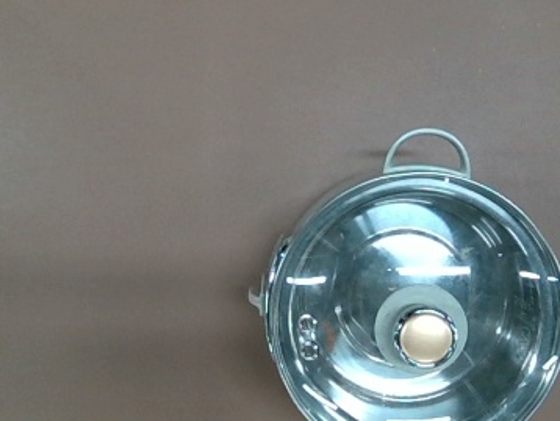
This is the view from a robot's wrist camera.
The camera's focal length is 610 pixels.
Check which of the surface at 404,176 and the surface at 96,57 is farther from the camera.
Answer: surface at 96,57
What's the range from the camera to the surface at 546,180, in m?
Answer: 0.596
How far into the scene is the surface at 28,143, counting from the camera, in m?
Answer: 0.645
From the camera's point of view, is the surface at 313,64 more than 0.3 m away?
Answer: Yes.
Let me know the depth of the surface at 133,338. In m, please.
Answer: 0.641
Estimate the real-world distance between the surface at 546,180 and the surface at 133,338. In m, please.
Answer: 0.455
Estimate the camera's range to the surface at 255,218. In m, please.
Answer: 0.625
